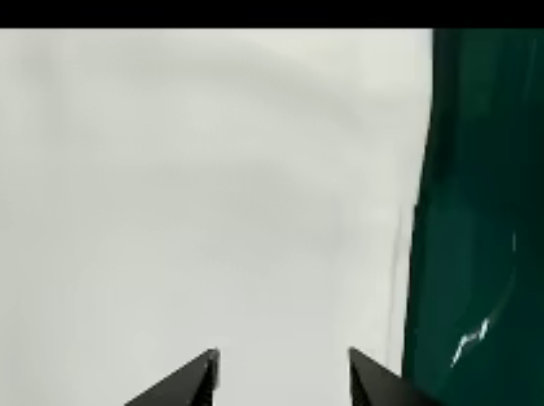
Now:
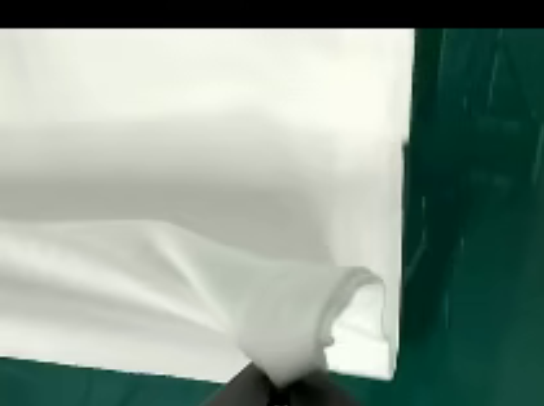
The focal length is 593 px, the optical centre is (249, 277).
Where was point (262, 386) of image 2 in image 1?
on the gripper
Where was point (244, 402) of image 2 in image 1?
on the gripper
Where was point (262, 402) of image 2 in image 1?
on the gripper
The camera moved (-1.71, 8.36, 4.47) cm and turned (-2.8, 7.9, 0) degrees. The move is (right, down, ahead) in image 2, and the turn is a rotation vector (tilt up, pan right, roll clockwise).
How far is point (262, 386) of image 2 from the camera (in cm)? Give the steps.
Match in image 1: it moves with the camera, so can't triangulate
Depth by eye ≈ 13.8 cm
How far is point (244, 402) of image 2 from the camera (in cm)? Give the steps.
Match in image 1: it moves with the camera, so can't triangulate
Depth by eye ≈ 12.9 cm
